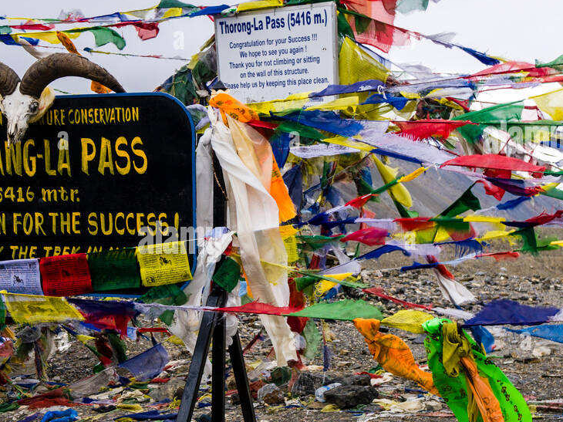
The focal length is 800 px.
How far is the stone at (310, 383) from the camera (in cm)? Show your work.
Edges: (294, 383), (325, 383)
True span ≈ 31.2 cm
Span in the image = 325 − 294 = 31 px
Distance from the camera = focal length × true span ÷ span in the image = 800 × 31.2 ÷ 31 = 805.2 cm
